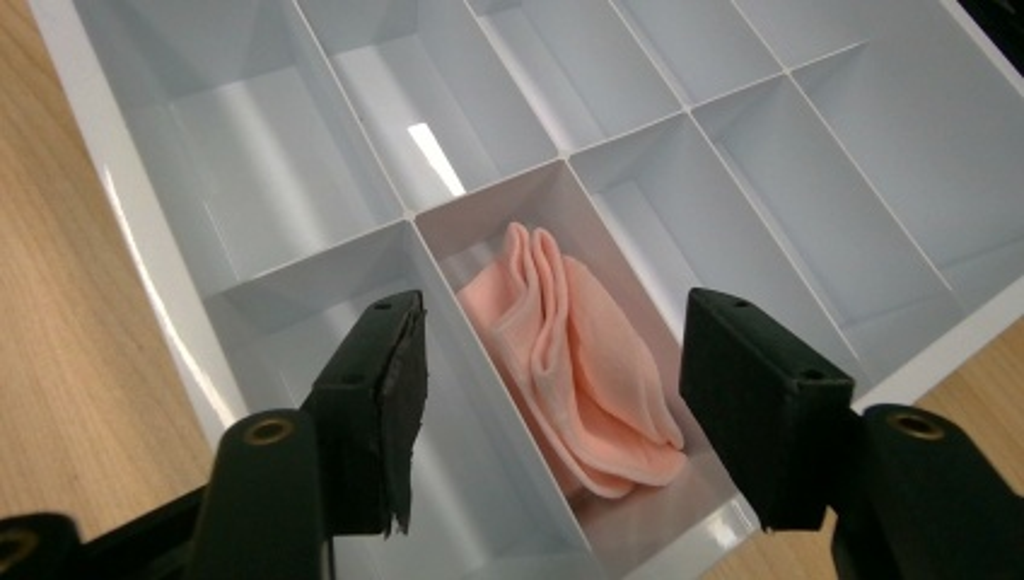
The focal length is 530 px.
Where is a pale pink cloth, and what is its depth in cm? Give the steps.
Pixel: (571, 356)
Edges: (505, 236), (639, 482)
Span in pixels = sqrt((639 - 505)^2 + (482 - 236)^2) = 280 px
Actual span: about 9.5 cm
Distance = focal length * actual span / span in pixels = 530 * 9.5 / 280 = 18.0 cm
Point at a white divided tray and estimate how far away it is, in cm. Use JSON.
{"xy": [759, 151], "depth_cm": 24.8}
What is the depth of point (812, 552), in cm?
21.0
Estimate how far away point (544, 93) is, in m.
0.255
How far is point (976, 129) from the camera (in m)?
0.221
